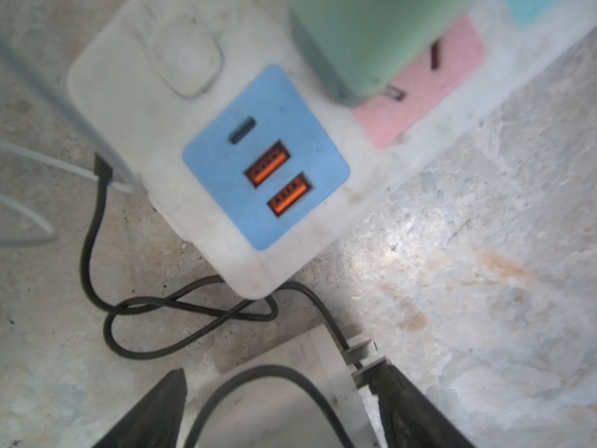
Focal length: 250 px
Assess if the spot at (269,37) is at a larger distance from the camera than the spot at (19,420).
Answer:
no
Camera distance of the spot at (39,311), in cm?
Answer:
10.0
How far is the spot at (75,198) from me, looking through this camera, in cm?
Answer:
9.4
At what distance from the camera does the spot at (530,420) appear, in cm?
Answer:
13.1
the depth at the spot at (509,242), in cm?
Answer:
11.2
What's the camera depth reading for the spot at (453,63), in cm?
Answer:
6.8
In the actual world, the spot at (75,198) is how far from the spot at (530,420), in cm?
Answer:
23.2
